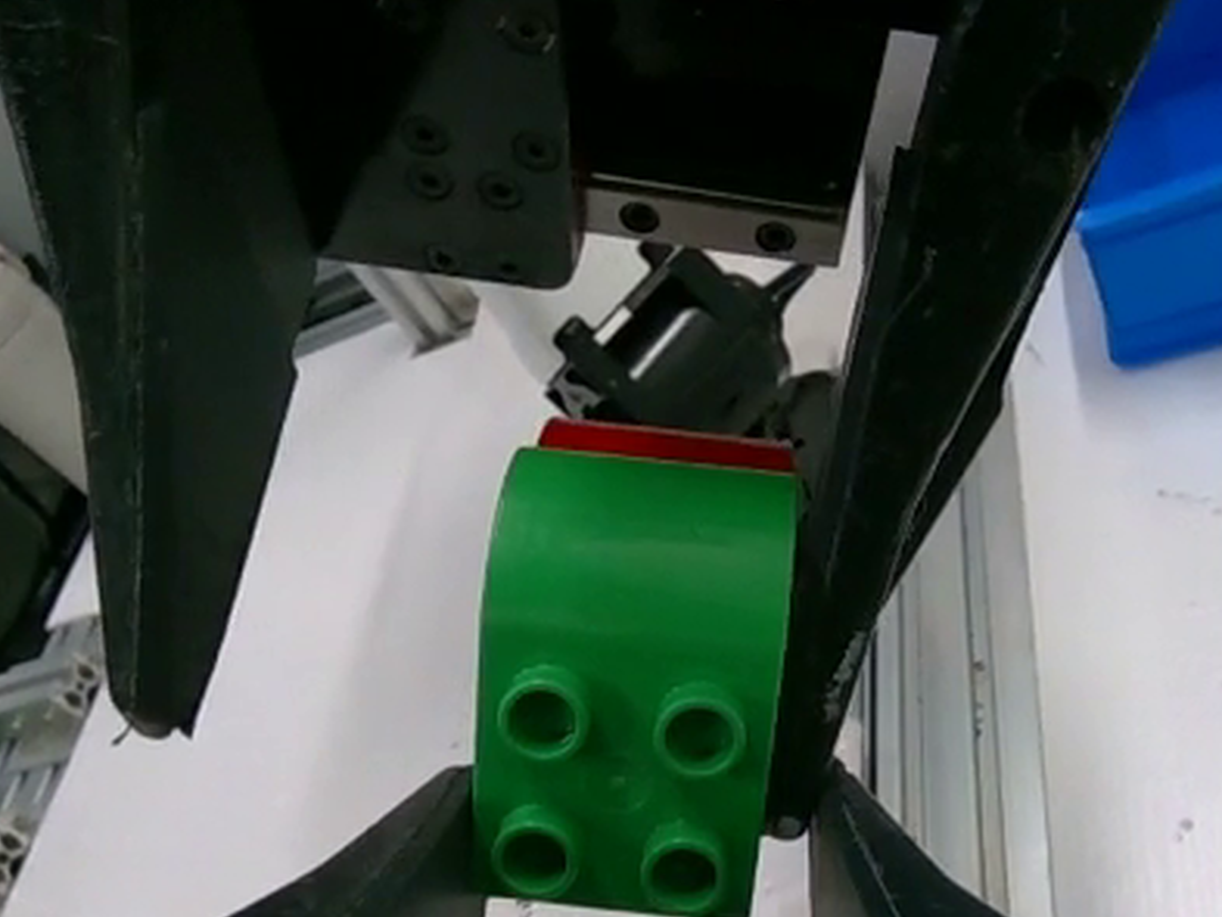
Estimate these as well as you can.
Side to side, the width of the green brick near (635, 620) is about 3.1 cm.
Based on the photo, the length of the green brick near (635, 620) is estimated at 4.9 cm.
